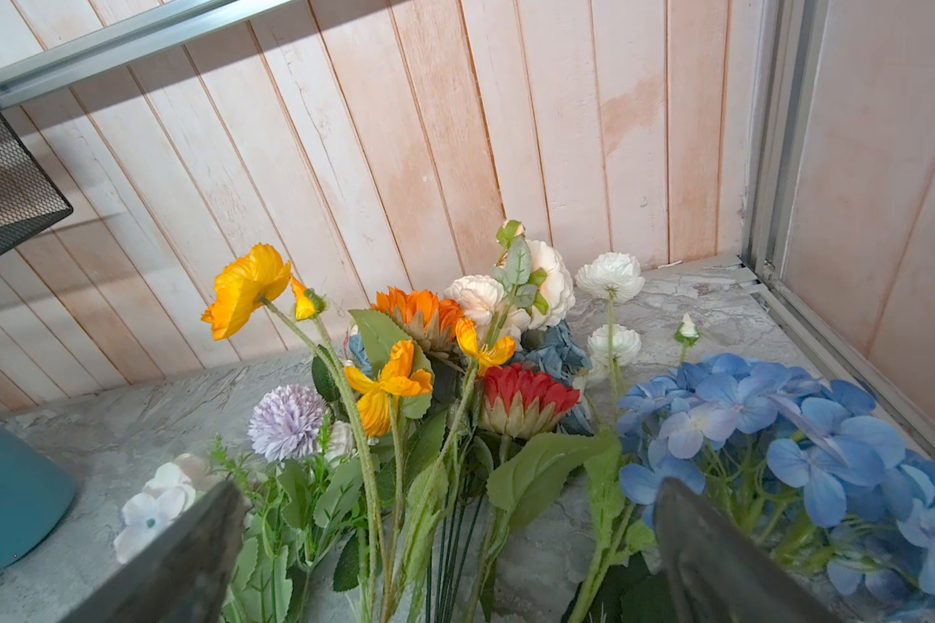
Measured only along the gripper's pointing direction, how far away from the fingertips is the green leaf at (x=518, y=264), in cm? ~24.7 cm
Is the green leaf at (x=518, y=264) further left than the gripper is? no
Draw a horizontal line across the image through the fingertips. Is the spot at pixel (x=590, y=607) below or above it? below
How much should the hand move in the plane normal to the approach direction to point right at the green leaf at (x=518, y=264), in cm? 6.4 cm right and 6.9 cm down
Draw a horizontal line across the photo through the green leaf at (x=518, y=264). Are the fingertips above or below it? below
